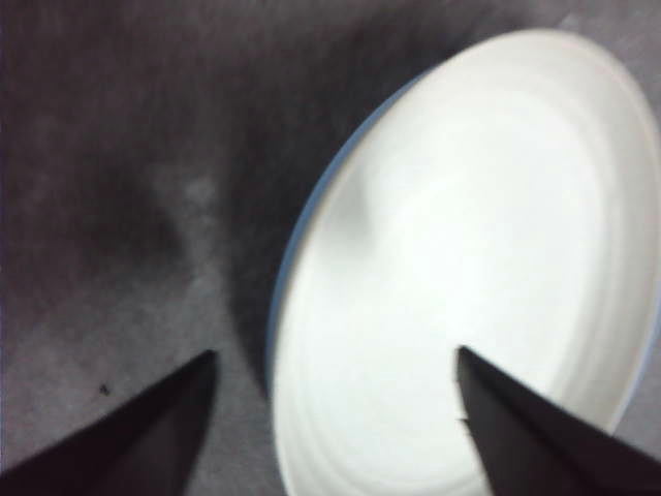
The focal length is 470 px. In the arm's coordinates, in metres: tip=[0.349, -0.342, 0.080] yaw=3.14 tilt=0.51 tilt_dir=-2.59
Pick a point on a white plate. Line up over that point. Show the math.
White plate: pixel (465, 269)
Spot straight below the gripper: (307, 336)
Error right in the picture: about 0.068 m
Error up in the picture: about 0.016 m
Picture right, in the arm's axes = (cos(yaw), sin(yaw)) = (cos(3.14), sin(3.14)) = (-1.000, 0.002)
Picture up, in the arm's axes = (-sin(yaw), cos(yaw)) = (-0.002, -1.000)
Move = error right * picture right + error up * picture up = 0.068 * (-1.000, 0.002) + 0.016 * (-0.002, -1.000) = (-0.068, -0.016) m
Target = tip + move = (0.349, -0.342) + (-0.068, -0.016) = (0.281, -0.358) m
Length of the move = sqrt((-0.068)^2 + (-0.016)^2) = 0.070 m
Lined up before moving (within 0.02 m)? 0.070 >= 0.02, so no
